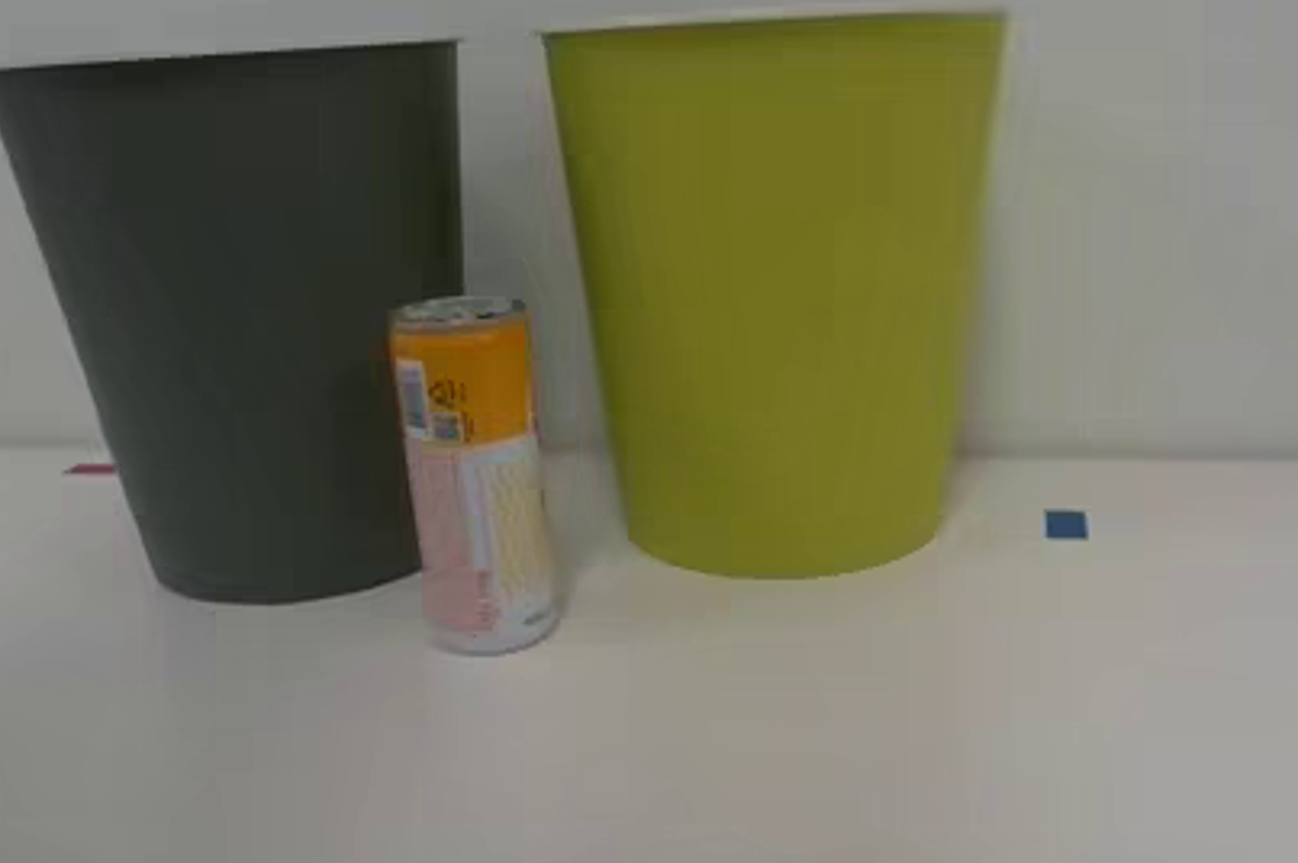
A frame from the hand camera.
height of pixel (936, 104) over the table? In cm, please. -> 19.3 cm
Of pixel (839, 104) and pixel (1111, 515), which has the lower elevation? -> Pixel (1111, 515)
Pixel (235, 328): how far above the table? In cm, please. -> 12.5 cm
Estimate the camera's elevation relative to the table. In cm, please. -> 22.6 cm
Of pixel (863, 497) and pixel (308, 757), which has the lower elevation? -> Pixel (308, 757)
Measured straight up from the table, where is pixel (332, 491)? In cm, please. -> 5.0 cm
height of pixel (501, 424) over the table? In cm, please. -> 9.3 cm
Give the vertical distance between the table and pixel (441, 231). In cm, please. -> 14.9 cm
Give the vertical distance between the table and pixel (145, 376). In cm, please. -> 10.6 cm
